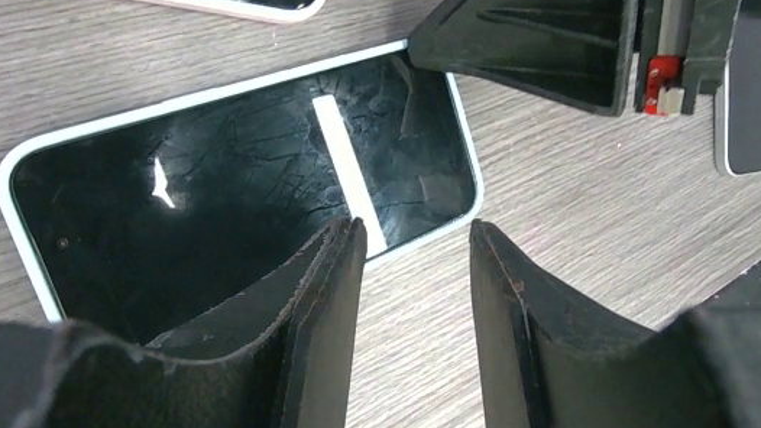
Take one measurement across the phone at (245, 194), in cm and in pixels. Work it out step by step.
True size: about 15.2 cm
Opposite edges: (23, 260), (467, 129)
Apparent size = sqrt((467 - 23)^2 + (260 - 129)^2) = 463 px
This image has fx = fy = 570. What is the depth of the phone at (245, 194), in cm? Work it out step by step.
Distance from the camera = focal length * true size / apparent size = 570 * 15.2 / 463 = 18.7 cm
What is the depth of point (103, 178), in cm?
16.4
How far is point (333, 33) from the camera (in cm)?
20.8
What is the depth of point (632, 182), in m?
0.289
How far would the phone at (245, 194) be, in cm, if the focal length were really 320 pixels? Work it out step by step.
Distance from the camera = focal length * true size / apparent size = 320 * 15.2 / 463 = 10.5 cm
